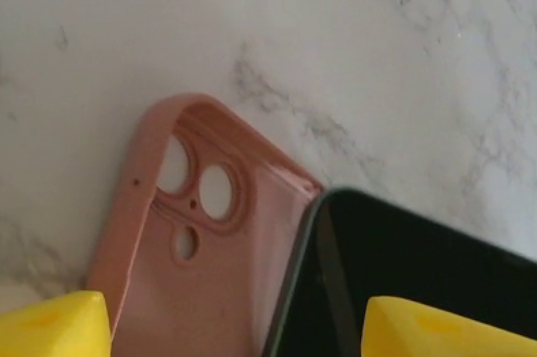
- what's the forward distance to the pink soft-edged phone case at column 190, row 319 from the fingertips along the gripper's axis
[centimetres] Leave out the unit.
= 2.1
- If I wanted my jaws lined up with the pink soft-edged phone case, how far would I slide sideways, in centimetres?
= left 1.1
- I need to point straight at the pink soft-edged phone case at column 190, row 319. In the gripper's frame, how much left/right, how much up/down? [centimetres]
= left 1.1 and down 2.1
